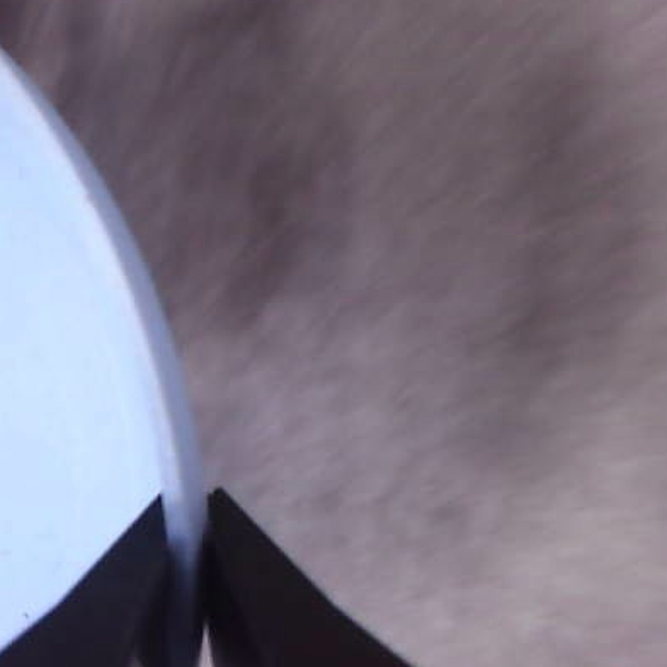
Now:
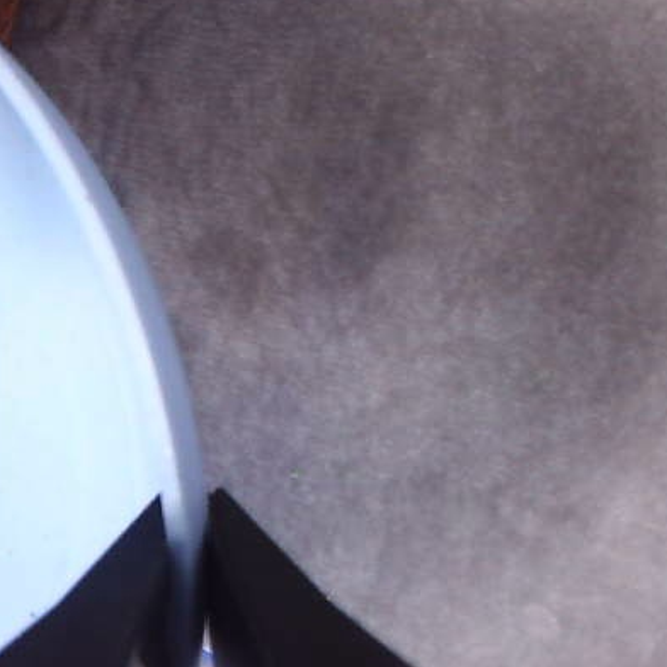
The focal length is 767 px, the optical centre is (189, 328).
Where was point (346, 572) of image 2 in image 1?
hidden
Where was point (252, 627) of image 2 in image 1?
on the gripper
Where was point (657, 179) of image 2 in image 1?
[481, 212]
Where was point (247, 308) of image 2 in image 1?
hidden
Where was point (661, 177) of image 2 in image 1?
[483, 210]
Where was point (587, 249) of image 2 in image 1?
[433, 276]
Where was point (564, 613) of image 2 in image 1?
[451, 605]
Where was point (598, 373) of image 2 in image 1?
[453, 383]
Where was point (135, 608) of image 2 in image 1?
on the gripper
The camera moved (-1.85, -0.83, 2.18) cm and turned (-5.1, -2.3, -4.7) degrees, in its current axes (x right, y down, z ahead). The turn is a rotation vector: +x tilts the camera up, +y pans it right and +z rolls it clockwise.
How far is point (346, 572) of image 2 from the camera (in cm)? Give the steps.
Match in image 1: hidden, so can't triangulate
Depth by eye ~ 22.2 cm
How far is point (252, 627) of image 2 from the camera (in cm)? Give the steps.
Match in image 1: it moves with the camera, so can't triangulate
Depth by eye ~ 8.0 cm
